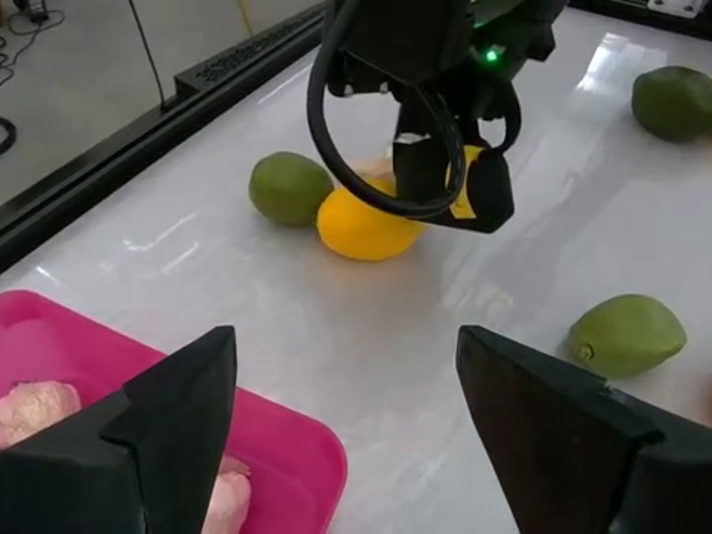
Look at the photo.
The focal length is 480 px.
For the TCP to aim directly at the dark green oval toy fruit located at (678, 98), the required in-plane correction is 0.30 meters right and 0.06 meters up.
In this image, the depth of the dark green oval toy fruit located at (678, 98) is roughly 0.39 meters.
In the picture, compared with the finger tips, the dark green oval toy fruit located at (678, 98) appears higher.
